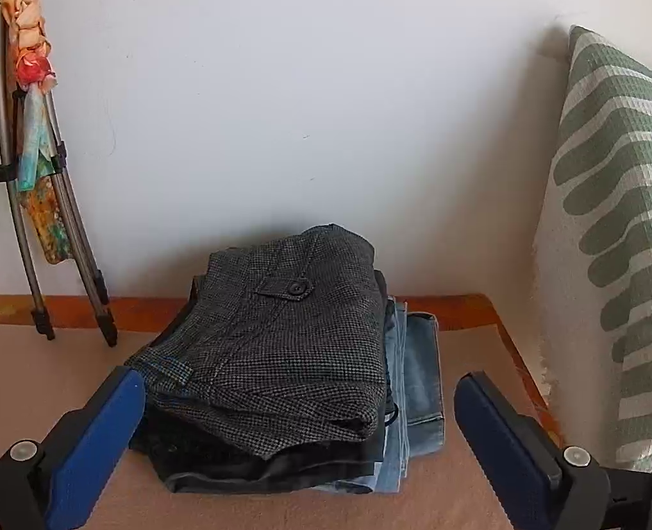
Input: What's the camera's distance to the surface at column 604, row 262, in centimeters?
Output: 36.3cm, roughly.
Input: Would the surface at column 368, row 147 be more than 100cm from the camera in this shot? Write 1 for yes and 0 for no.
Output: 0
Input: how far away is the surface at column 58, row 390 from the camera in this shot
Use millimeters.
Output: Its depth is about 389mm.
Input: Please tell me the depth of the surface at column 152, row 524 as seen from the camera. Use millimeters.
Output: The depth is 276mm.
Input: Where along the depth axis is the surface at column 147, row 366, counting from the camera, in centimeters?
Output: Somewhere near 29.9cm.
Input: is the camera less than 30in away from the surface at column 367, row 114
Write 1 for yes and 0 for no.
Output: 1
